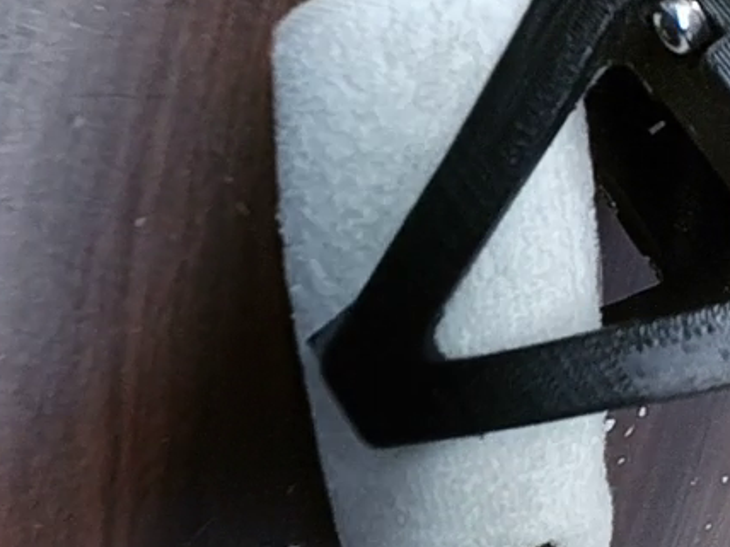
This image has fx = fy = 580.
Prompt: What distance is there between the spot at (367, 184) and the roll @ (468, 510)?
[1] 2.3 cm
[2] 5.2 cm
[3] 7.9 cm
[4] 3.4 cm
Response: 2

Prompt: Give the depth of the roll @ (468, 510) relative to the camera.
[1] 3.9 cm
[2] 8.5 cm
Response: 2

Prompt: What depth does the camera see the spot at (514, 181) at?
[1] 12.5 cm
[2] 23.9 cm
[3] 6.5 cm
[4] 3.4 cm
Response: 3

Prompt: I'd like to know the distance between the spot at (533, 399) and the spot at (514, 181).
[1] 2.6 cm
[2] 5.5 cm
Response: 1

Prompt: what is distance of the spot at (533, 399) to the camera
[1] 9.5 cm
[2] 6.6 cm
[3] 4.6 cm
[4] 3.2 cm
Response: 2

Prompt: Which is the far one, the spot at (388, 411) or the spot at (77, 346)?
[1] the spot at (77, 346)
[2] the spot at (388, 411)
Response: 1

